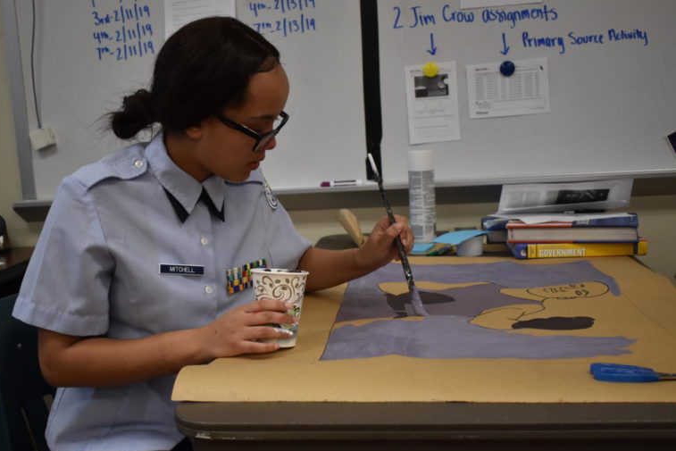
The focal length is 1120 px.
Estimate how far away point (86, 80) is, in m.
3.157
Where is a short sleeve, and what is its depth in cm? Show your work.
Pixel: (68, 268)
Edge pixels: (62, 332), (77, 180)
Apparent span = √((77 − 62)² + (332 − 180)²) = 153 px
True span ≈ 23.4 cm
Distance from the camera = focal length × true span ÷ apparent span = 1120 × 23.4 ÷ 153 = 171.3 cm
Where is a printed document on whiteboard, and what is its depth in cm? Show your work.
Pixel: (432, 104)
Edge pixels: (423, 65), (433, 141)
Apparent span = √((433 − 423)² + (141 − 65)²) = 77 px
True span ≈ 20.3 cm
Distance from the camera = focal length × true span ÷ apparent span = 1120 × 20.3 ÷ 77 = 295.3 cm
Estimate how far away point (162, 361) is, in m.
1.687
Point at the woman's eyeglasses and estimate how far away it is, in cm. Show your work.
Pixel: (256, 135)
Edge pixels: (215, 117), (279, 131)
Apparent span = √((279 − 215)² + (131 − 117)²) = 66 px
True span ≈ 10.4 cm
Distance from the camera = focal length × true span ÷ apparent span = 1120 × 10.4 ÷ 66 = 176.5 cm
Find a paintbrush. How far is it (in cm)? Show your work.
Pixel: (396, 240)
Edge pixels: (370, 153), (421, 315)
Apparent span = √((421 − 370)² + (315 − 153)²) = 170 px
True span ≈ 28.5 cm
Distance from the camera = focal length × true span ÷ apparent span = 1120 × 28.5 ÷ 170 = 187.8 cm
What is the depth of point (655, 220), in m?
2.957
